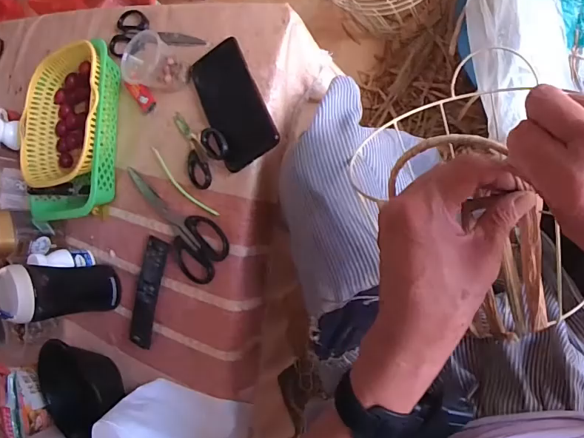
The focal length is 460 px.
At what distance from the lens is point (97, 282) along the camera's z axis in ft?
1.953

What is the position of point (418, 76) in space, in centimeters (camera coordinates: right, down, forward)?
(24.8, -28.7, 85.7)

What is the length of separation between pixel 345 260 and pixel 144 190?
12.50 inches

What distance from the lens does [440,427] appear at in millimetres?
294

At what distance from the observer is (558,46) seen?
0.606 metres

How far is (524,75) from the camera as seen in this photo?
56.4cm

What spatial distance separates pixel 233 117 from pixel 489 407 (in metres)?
0.423

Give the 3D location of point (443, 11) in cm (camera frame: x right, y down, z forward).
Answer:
(29.9, -43.7, 84.0)

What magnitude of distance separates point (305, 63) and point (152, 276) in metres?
0.340

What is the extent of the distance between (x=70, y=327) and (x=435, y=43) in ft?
2.847

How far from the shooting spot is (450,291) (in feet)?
0.849

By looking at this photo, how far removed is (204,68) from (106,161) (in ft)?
0.619

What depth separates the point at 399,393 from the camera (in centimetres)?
27.8

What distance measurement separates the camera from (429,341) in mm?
268

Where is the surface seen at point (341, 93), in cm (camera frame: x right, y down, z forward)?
(5.6, -14.8, 52.2)

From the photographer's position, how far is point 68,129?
0.661 meters

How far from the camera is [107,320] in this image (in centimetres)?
63.4
